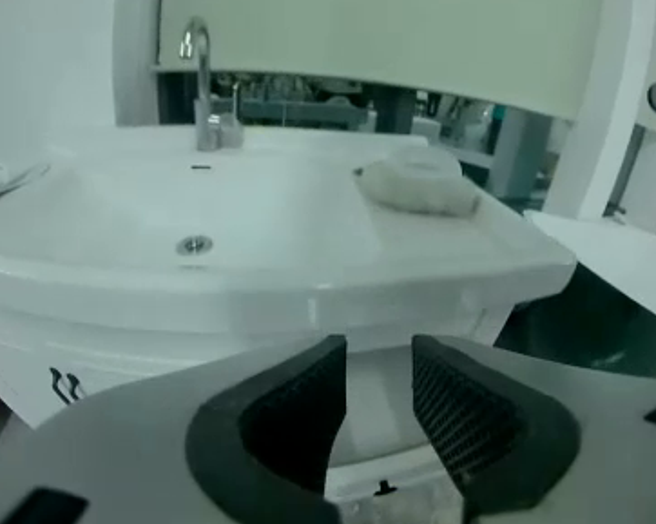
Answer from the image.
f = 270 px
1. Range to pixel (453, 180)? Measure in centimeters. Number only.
36.4
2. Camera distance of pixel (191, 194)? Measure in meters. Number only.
0.519
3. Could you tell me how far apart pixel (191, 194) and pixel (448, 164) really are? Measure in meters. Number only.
0.483
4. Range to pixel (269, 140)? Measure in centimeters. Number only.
58.4
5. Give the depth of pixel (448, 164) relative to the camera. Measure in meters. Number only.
0.374
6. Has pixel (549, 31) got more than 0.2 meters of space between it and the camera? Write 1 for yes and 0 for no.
1
